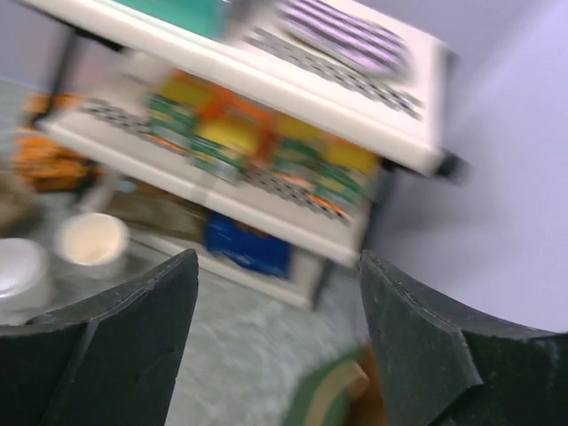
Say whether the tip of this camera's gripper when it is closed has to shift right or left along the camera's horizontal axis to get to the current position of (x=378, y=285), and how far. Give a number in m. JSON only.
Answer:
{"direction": "right", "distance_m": 0.033}

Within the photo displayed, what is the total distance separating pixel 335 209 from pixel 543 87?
0.32 meters

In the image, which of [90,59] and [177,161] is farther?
[90,59]

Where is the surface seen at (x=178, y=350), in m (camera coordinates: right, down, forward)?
(-0.039, 0.048, 0.120)

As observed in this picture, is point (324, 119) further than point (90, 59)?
No

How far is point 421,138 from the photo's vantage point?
1.048 ft

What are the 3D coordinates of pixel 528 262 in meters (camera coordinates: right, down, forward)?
(0.278, 0.060, 0.403)

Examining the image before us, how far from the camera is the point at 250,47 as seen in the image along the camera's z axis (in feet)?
1.05

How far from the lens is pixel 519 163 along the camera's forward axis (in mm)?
457

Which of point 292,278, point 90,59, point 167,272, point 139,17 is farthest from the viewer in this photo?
point 292,278

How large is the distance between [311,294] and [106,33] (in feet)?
1.65

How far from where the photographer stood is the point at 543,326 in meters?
0.36

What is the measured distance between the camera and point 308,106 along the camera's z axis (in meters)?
0.32

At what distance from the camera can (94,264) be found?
511 mm

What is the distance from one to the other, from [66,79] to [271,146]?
29.3 centimetres

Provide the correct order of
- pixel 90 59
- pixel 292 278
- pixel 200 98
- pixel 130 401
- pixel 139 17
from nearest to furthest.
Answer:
pixel 130 401, pixel 139 17, pixel 200 98, pixel 90 59, pixel 292 278

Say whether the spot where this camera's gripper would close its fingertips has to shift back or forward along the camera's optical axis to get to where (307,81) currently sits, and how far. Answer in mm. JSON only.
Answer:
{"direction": "forward", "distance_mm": 168}

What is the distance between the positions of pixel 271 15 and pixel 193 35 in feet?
0.29

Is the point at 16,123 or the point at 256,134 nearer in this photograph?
the point at 256,134

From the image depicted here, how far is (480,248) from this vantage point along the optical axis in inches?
19.00

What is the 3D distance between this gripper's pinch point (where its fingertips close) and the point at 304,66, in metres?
0.24

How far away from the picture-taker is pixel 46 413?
61 mm

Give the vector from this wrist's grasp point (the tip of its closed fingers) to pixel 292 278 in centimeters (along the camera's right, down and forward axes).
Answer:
(0.9, 10.8, 50.5)

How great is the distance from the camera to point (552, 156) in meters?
0.41

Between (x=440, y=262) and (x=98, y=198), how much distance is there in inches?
23.97

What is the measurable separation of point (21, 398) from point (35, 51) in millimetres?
900

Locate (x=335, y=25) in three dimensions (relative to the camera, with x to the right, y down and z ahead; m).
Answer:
(0.046, -0.194, 0.362)
